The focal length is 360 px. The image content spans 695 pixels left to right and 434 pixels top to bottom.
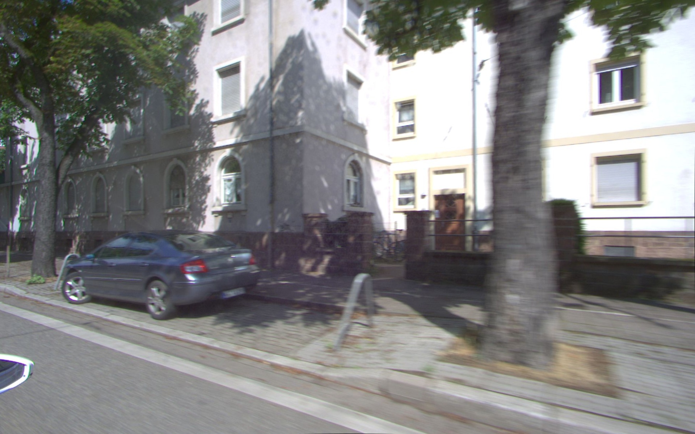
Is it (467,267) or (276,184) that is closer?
(467,267)

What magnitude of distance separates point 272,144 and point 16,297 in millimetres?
7169

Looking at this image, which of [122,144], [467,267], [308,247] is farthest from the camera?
[122,144]

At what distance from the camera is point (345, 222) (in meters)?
10.3

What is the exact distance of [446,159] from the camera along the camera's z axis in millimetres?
14249

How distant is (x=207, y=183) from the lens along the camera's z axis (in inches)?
501

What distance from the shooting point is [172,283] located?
576 centimetres

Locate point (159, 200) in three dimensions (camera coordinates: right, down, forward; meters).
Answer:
(-7.57, -0.88, 14.30)

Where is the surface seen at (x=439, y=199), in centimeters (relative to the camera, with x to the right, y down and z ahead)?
(373, -96, 1444)

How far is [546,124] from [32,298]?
10.4 m

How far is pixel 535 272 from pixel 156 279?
592 centimetres

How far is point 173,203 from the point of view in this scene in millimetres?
14106

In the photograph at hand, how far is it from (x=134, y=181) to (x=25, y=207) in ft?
41.0

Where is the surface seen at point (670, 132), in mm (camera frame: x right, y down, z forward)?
(9712, -2634, 10698)

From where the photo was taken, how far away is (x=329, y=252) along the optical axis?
9.91 metres

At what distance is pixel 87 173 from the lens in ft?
57.6

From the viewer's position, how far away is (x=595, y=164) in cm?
1169

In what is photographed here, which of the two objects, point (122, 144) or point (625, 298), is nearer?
point (625, 298)

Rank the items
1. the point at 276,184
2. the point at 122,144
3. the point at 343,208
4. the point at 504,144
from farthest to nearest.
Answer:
the point at 122,144 > the point at 343,208 > the point at 276,184 > the point at 504,144

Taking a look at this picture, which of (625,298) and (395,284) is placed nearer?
(625,298)

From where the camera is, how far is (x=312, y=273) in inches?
396

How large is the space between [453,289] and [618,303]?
284 cm

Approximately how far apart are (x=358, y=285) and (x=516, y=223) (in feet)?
17.4
